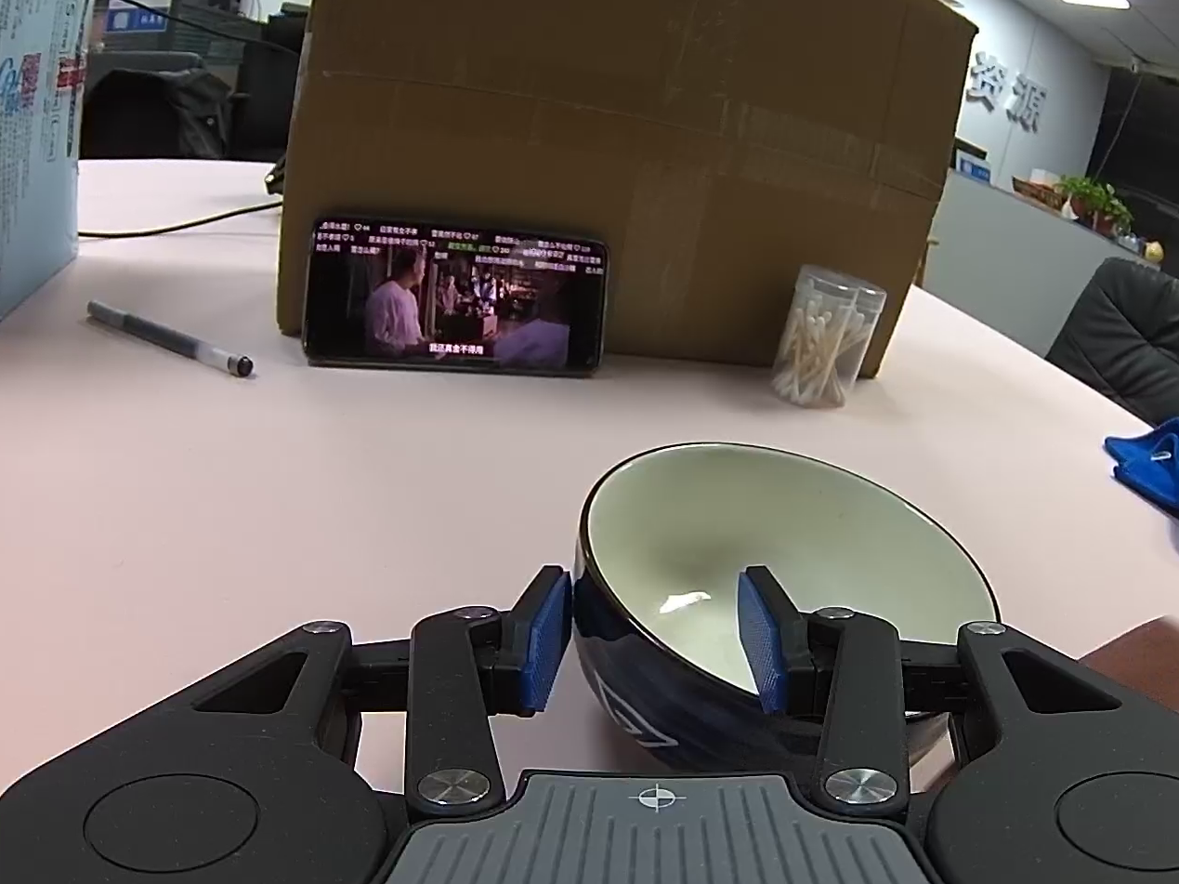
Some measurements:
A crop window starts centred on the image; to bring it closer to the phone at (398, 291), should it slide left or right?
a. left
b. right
a. left
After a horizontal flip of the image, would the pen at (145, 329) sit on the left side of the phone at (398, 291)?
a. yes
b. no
b. no
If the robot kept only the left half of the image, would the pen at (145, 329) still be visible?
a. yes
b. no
a. yes
